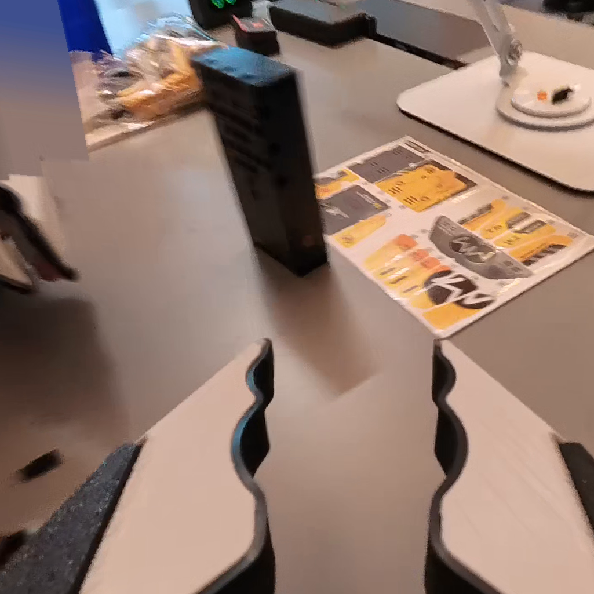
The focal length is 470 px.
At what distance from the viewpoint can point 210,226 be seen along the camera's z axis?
1.164 ft

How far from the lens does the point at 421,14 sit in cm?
64.5

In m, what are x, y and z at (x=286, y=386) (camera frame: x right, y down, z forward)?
(-0.004, 0.048, 0.232)

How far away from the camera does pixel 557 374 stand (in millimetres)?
206

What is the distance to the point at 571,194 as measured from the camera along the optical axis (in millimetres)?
314

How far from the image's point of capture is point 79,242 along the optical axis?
1.200 feet

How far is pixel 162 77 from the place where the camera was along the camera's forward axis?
0.508 meters

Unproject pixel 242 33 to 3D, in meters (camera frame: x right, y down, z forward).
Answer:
(-0.050, -0.272, 0.598)

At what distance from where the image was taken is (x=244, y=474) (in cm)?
8.3

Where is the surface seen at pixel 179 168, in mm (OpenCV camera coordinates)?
(-90, -94, 428)

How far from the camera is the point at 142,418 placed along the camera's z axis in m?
0.232

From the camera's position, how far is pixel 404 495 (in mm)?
175
